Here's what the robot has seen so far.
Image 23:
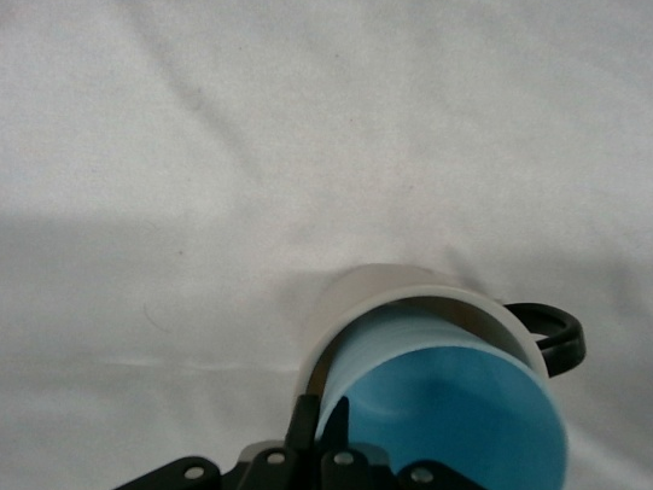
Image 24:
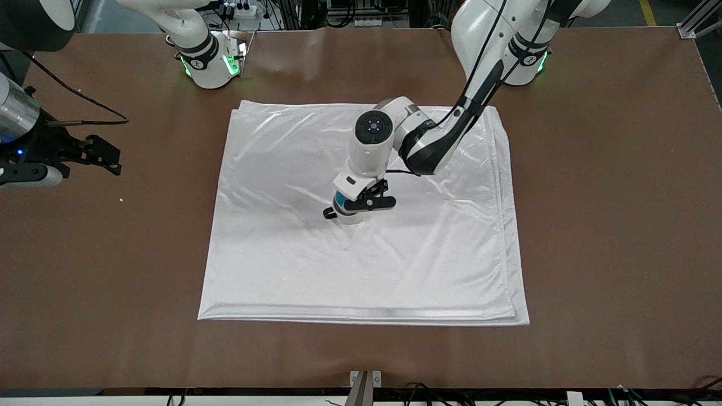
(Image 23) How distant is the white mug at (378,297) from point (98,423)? It comes to 180 mm.
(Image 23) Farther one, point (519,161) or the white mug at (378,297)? Point (519,161).
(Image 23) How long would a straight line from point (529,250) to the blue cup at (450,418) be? Approximately 104 mm.
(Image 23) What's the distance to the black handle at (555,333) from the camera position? It's about 191 mm away.
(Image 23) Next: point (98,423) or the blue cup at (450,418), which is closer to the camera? The blue cup at (450,418), it seems.
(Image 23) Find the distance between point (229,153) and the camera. 238 mm.
